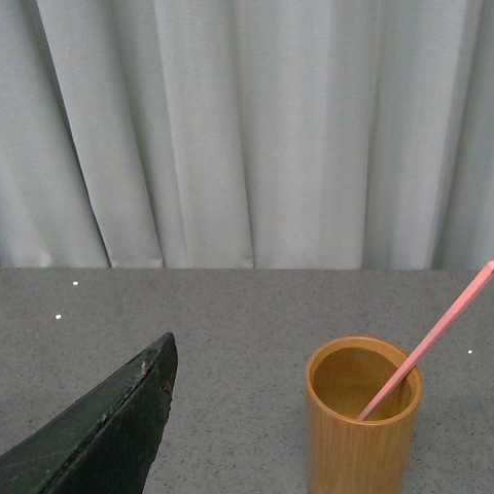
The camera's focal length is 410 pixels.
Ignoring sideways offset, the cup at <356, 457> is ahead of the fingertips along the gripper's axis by 3 inches.
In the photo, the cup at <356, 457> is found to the right of the gripper.
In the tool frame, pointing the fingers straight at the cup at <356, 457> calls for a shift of 1 inch to the right and 7 inches down.
